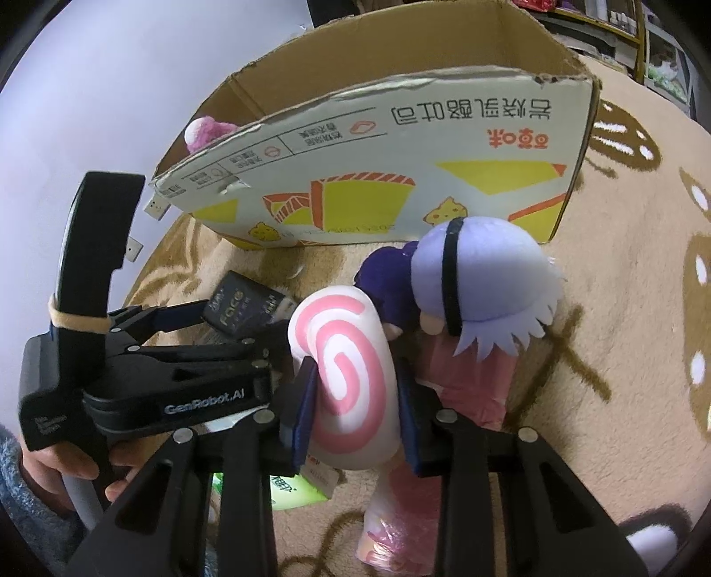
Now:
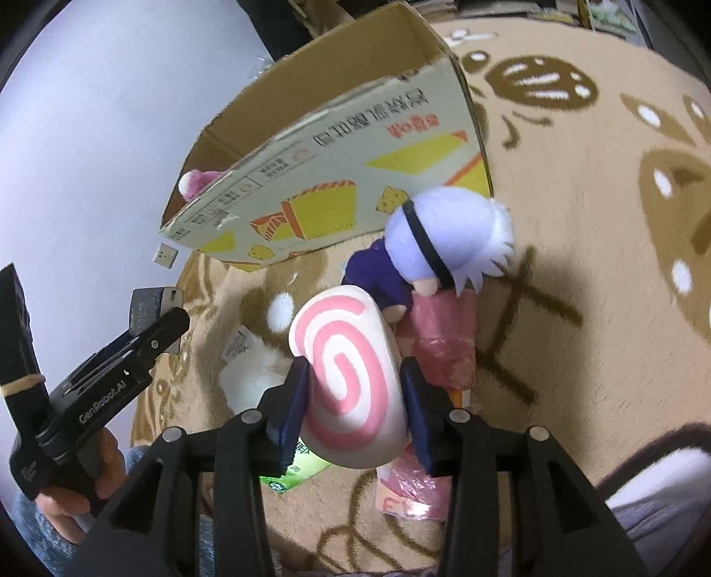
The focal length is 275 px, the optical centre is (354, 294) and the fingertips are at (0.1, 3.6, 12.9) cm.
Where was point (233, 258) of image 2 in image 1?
[229, 232]
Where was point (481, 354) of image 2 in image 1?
[508, 414]
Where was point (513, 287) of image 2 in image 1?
[554, 346]
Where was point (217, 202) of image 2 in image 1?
[228, 162]
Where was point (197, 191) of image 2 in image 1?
[205, 143]
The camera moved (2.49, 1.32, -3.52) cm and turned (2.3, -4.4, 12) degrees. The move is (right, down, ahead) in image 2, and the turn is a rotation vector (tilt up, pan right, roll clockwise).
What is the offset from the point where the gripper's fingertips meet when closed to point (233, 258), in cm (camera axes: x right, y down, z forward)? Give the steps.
In image 1: (229, 232)
Lens distortion: small
Without the rotation = (229, 232) rotated by (-2.3, 4.4, -12) degrees = (246, 269)
Parallax in x = 246 - 233 = 13 px
Pixels from centre = 246 - 354 = -108 px
Depth = (focal length × move right - pixels from centre × move ahead) / parallax = (275 × 2.49 - (-108) × (-3.52)) / 13 = (684.75 - 380.16) / 13 = 304.59 / 13 = 23.4 cm
Right of the camera ≈ -11.2 cm
Down from the camera ≈ -3.3 cm
From the fingertips = (right, down, depth) - fingertips = (-11.2, -3.3, 23.4) - (0.1, 3.6, 12.9) = (-11.3, -6.9, 10.5) cm
Between the fingers? no
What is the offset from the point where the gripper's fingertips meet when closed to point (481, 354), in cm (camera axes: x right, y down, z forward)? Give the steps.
In image 1: (508, 414)
Lens distortion: too large to triangulate
Depth by eye ≈ 14.1 cm
Right of the camera ≈ 7.2 cm
Down from the camera ≈ 3.4 cm
From the fingertips = (right, down, depth) - fingertips = (7.2, 3.4, 14.1) - (0.1, 3.6, 12.9) = (7.1, -0.2, 1.2) cm
Between the fingers? no
